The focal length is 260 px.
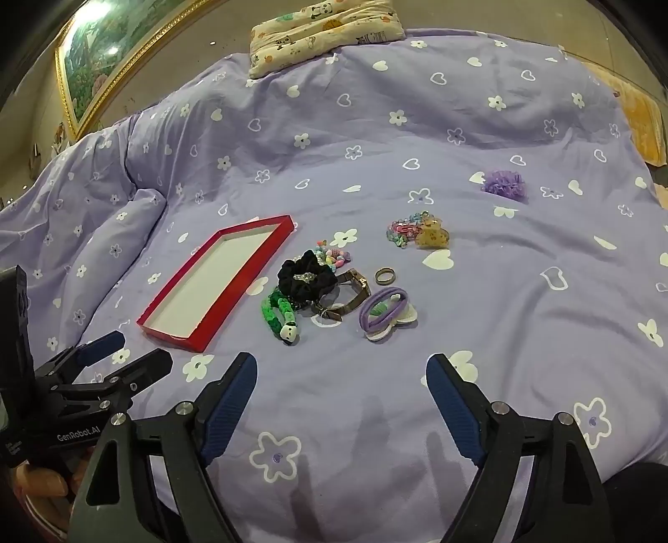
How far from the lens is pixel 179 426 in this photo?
0.201 ft

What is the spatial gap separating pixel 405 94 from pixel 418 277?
486 millimetres

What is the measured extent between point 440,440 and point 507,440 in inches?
3.91

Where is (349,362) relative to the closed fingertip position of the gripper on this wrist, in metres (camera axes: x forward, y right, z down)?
(0.083, 0.007, 0.028)

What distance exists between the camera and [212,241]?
531mm

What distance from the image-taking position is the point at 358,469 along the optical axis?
13.7cm

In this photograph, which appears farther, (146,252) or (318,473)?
(146,252)

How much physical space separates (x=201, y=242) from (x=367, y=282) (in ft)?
1.599

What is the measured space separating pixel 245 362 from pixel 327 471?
0.341ft

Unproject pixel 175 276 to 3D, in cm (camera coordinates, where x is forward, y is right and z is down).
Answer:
(44.6, -33.0, -2.1)

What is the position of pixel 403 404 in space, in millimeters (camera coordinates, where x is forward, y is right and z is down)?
(165, 46, 83)

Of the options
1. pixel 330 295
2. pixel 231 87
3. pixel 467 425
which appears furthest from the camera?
pixel 231 87

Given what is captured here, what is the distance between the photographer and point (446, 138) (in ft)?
1.572

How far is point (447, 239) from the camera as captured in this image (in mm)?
291

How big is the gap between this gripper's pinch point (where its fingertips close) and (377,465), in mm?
83

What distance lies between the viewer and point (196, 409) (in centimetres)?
7.0

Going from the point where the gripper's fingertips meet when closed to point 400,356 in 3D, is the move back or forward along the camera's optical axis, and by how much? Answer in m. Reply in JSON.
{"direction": "forward", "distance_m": 0.071}

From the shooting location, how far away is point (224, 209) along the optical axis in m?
0.628

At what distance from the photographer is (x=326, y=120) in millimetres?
557

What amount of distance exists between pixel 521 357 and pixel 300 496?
0.629ft

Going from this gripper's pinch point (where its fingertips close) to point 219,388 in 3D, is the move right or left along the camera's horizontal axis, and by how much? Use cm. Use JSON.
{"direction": "left", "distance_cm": 4.6}

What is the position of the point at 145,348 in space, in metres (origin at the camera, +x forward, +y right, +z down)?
(0.337, -0.329, 0.104)

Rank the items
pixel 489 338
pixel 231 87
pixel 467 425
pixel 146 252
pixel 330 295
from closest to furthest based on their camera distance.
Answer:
1. pixel 467 425
2. pixel 489 338
3. pixel 330 295
4. pixel 231 87
5. pixel 146 252

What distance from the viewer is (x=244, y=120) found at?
1.837 ft

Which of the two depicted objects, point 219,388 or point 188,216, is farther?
point 188,216

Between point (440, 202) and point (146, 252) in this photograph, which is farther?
point (146, 252)

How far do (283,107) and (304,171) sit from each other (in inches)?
8.12
